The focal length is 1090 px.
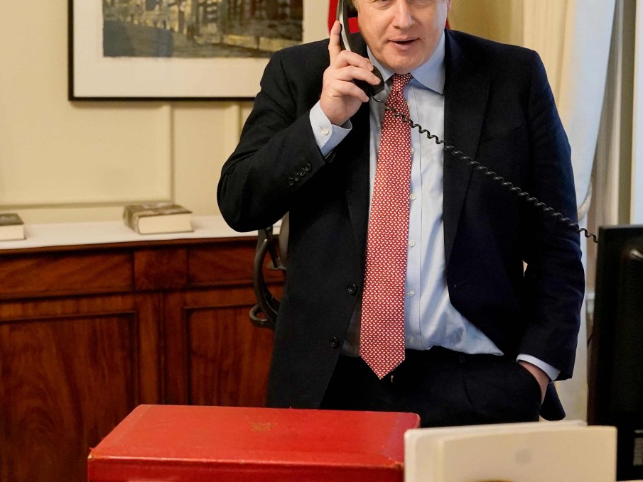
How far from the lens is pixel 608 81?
323 centimetres

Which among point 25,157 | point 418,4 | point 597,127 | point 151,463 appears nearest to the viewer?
point 151,463

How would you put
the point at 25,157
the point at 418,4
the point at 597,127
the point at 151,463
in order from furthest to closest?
the point at 25,157, the point at 597,127, the point at 418,4, the point at 151,463

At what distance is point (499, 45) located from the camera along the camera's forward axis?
2201mm

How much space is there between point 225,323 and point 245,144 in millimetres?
1569

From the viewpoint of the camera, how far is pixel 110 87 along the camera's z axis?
383 centimetres

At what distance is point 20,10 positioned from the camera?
3.74 metres

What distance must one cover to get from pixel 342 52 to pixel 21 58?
2111 millimetres

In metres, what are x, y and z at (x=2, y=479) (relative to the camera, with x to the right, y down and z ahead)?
(-1.01, 0.75, 3.45)

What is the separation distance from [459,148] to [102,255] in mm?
1700

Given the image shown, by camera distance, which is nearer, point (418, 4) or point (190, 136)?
point (418, 4)

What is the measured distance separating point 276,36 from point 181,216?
83 cm

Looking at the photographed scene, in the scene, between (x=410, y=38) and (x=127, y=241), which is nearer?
(x=410, y=38)

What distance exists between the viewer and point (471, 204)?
2.06 m

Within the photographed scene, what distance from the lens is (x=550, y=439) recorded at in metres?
1.19

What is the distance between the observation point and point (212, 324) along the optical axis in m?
3.60

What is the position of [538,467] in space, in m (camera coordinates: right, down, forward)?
(0.23, 0.24, 1.18)

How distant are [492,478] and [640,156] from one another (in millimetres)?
2152

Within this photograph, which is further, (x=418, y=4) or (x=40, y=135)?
(x=40, y=135)

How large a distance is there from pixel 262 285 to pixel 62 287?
1009 millimetres

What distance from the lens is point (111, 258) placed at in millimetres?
3476

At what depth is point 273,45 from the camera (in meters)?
3.99

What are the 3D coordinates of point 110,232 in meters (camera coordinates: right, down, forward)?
(-0.70, -0.03, 3.62)
